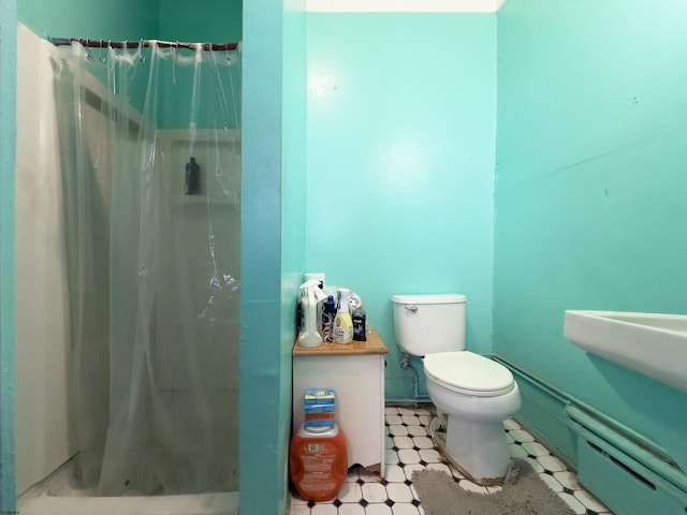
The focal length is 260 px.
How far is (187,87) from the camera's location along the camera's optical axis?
0.96 meters

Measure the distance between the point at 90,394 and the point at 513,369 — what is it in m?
1.89

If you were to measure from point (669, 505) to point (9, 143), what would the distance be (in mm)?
1689

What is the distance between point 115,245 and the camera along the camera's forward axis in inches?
35.4

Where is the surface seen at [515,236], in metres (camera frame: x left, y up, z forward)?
(-0.95, 0.12, 1.41)

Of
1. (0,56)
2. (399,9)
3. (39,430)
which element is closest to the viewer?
(0,56)

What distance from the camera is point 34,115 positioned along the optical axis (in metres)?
0.80

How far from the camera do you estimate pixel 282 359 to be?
75 centimetres

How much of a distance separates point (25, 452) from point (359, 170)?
1712mm

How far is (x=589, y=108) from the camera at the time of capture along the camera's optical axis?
40.6 inches

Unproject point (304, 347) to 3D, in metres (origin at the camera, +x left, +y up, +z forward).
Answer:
(0.16, -0.36, 1.04)

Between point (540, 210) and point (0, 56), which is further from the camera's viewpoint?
point (540, 210)

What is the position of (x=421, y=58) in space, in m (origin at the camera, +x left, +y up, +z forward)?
(-0.47, 1.20, 1.54)

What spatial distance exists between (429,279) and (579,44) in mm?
1227

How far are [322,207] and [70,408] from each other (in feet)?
4.37

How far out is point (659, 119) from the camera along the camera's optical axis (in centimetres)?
82

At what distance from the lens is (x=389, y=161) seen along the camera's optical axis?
1.54m

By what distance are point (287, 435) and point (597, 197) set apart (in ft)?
4.82

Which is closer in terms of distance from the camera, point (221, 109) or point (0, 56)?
point (0, 56)

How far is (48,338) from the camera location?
84 centimetres

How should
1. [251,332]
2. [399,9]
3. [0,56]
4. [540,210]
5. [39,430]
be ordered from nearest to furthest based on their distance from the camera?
[0,56]
[251,332]
[39,430]
[540,210]
[399,9]

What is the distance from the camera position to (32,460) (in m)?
0.79

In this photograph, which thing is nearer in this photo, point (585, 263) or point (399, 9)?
point (585, 263)
